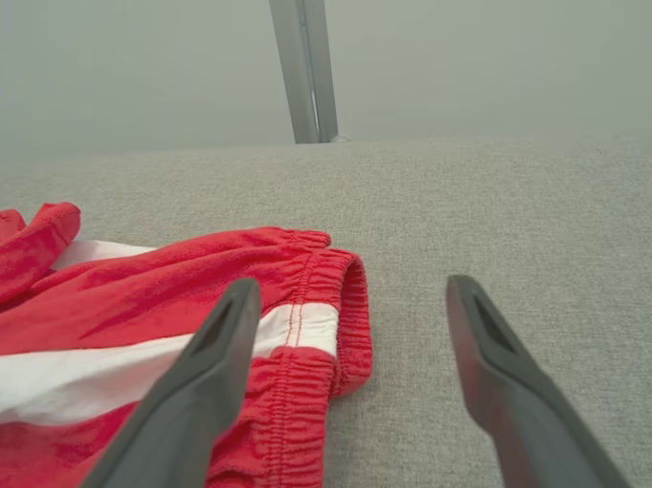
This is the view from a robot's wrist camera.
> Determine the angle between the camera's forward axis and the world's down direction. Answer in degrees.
Approximately 54 degrees.
